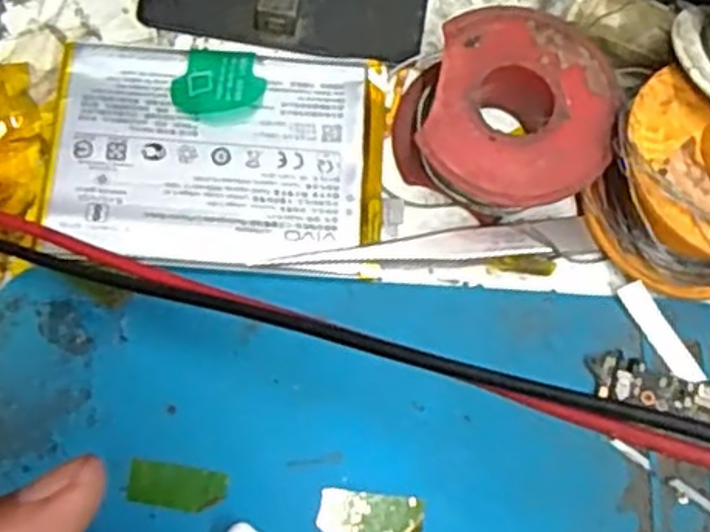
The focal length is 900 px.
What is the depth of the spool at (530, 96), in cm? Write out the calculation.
Endpoints: (395, 114), (619, 114)
Real span ≈ 5.7 cm
Apparent span = 619 - 395 = 224 px
Depth = focal length * real span / apparent span = 900 * 5.7 / 224 = 22.9 cm
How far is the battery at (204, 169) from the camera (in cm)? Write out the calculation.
Endpoints: (53, 155), (364, 155)
Real span ≈ 8.1 cm
Apparent span = 364 - 53 = 311 px
Depth = focal length * real span / apparent span = 900 * 8.1 / 311 = 23.4 cm
